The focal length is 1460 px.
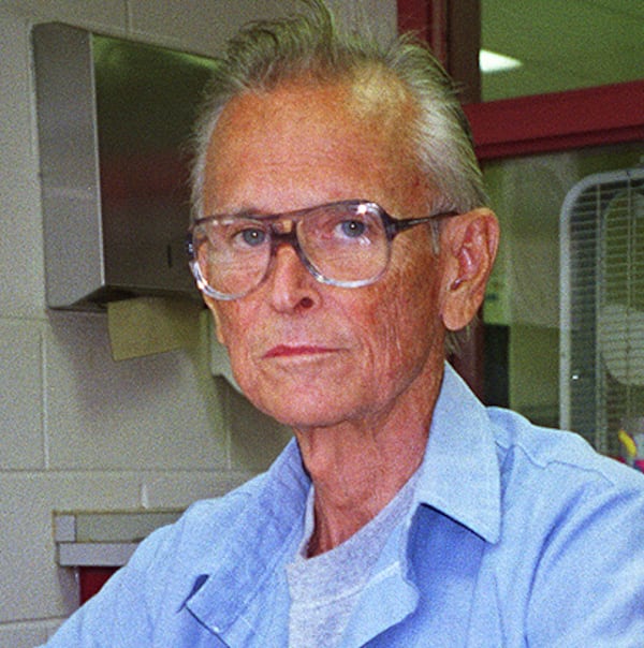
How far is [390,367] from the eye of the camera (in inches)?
50.3

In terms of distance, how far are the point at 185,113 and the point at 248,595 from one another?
58.1 inches

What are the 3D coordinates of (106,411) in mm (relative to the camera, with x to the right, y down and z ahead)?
(-378, 154, 2562)

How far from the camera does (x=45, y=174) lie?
96.4 inches

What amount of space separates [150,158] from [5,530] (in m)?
0.69

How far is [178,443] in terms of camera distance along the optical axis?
2689 millimetres

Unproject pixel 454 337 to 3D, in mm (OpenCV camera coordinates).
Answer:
(130, 13, 1431)

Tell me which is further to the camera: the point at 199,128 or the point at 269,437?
the point at 269,437

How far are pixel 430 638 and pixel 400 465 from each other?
195 millimetres

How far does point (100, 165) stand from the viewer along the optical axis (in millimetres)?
2467

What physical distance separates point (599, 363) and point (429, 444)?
1.25 meters

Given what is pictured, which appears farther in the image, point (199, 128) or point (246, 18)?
point (246, 18)

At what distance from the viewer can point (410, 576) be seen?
118 centimetres

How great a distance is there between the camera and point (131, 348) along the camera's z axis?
2578 millimetres

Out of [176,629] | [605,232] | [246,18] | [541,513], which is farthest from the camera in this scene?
[246,18]

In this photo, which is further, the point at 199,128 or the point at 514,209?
the point at 514,209

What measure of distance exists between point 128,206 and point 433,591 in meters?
1.45

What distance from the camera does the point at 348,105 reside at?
128 cm

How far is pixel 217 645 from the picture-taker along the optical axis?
4.41ft

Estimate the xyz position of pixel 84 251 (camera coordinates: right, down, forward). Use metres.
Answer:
(-0.40, -0.12, 2.44)

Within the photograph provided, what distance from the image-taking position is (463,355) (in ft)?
8.80

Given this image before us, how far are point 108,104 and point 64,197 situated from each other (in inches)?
7.2

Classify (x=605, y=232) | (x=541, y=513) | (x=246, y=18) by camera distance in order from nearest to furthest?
(x=541, y=513) → (x=605, y=232) → (x=246, y=18)
